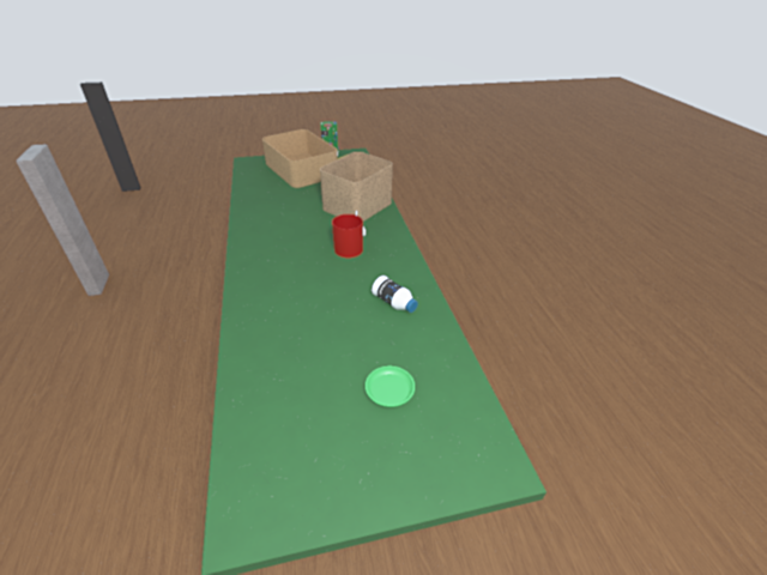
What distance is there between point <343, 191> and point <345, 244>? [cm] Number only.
21.6

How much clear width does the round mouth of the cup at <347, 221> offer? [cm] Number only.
8.0

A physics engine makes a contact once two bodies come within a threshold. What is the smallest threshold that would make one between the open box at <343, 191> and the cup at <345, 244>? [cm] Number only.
10.4

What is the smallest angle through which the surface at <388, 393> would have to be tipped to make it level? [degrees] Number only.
0

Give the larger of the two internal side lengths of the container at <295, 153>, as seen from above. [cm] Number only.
25.9

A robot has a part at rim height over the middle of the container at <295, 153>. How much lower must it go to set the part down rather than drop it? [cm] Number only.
9.3

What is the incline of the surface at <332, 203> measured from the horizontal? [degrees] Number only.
90

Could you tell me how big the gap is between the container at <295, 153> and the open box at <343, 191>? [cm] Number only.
12.2

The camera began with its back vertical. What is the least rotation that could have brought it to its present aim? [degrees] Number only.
39

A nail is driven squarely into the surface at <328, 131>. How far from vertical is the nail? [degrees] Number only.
89

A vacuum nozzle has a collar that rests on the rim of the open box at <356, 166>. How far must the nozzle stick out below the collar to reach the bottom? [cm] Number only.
13.2

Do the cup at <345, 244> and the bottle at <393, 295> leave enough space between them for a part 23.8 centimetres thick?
No.

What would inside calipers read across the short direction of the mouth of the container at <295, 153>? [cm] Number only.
18.0

